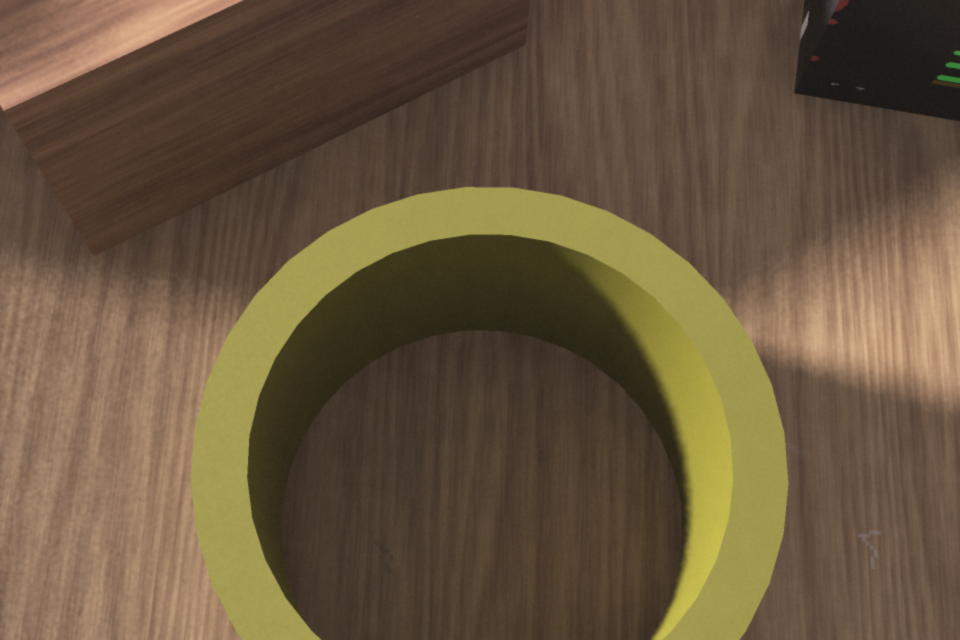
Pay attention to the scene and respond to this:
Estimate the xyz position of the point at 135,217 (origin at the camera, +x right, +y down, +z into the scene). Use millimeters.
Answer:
(-68, -20, 272)

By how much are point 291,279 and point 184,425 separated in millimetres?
55

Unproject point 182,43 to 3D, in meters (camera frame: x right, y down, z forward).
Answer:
(-0.050, -0.046, 0.229)

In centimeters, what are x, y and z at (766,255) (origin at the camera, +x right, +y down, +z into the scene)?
(5.8, -1.3, 28.1)

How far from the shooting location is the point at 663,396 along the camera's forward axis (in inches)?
9.90

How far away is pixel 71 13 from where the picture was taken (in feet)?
0.74

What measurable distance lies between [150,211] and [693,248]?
10.9cm

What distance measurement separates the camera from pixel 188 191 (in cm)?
27.4

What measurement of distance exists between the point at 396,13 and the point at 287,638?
0.385ft

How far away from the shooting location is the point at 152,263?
277 millimetres

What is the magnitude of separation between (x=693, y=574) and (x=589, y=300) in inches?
2.00

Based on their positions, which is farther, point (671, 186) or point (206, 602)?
point (671, 186)

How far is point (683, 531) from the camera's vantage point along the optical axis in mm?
260

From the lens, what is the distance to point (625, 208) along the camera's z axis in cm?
28.3

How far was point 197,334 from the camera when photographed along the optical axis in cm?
27.2

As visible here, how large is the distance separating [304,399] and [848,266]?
0.373ft

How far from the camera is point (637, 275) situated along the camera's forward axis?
0.23 metres

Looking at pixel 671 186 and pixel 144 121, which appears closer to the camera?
pixel 144 121

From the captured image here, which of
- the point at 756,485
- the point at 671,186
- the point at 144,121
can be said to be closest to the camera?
the point at 756,485

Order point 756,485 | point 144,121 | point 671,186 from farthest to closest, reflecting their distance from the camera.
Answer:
point 671,186, point 144,121, point 756,485

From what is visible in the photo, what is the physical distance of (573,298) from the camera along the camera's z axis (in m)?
0.25

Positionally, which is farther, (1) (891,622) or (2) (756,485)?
(1) (891,622)

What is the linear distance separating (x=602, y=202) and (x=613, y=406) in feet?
0.14
